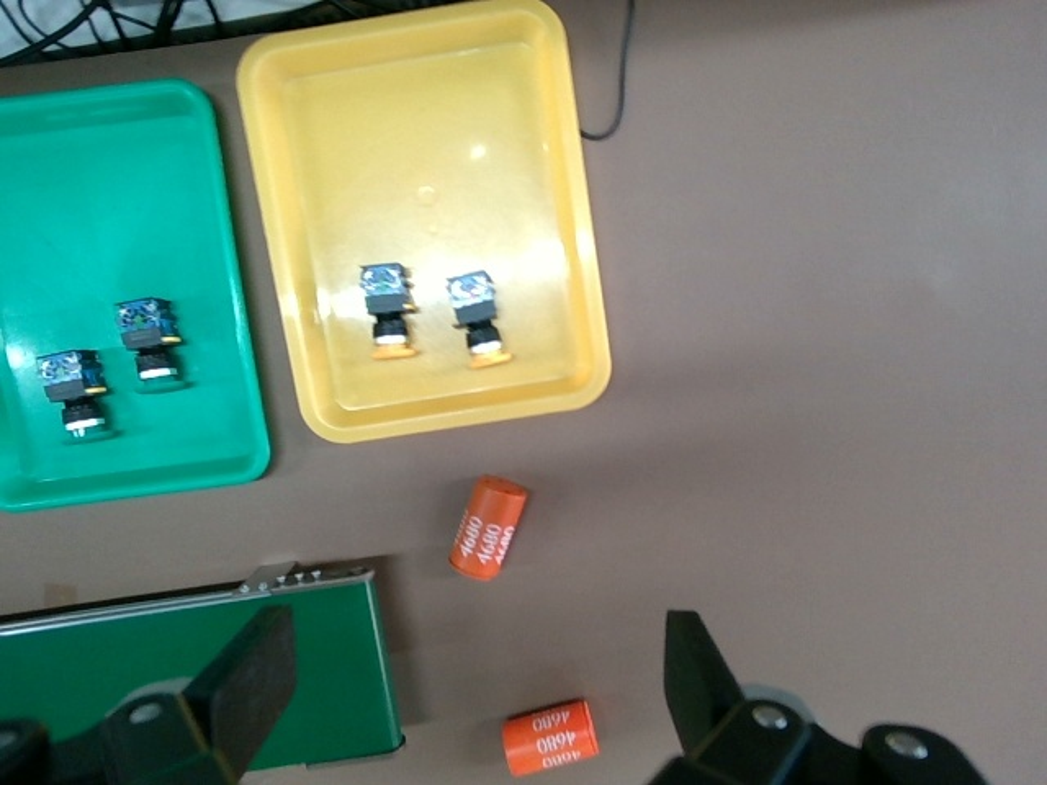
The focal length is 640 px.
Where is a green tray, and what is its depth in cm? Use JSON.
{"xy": [115, 208], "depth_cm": 53.8}
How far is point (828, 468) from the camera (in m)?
0.573
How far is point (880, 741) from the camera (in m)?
0.097
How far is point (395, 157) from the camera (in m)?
0.536
